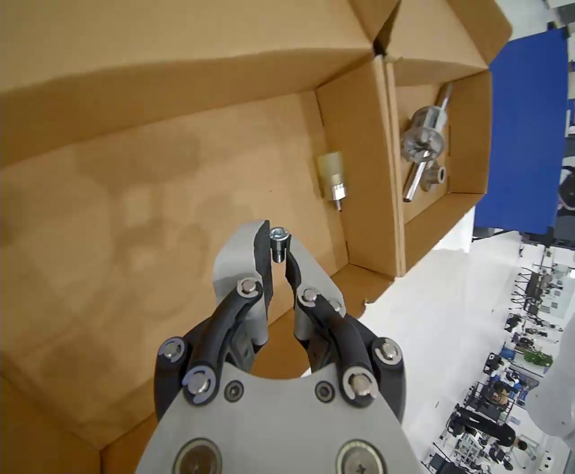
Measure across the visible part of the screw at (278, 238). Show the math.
Real span ≈ 2.1 cm
Opposite edges: (274, 260), (281, 227)
Span in the image = √((281 − 274)² + (260 − 227)²) = 34 px
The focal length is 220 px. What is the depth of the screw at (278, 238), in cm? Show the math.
Depth = focal length × real span ÷ span in the image = 220 × 2.1 ÷ 34 = 13.6 cm
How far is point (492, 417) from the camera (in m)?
4.14
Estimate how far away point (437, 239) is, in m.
0.30
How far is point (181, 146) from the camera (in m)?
0.15
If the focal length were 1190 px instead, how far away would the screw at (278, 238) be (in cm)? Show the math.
Depth = focal length × real span ÷ span in the image = 1190 × 2.1 ÷ 34 = 73.5 cm
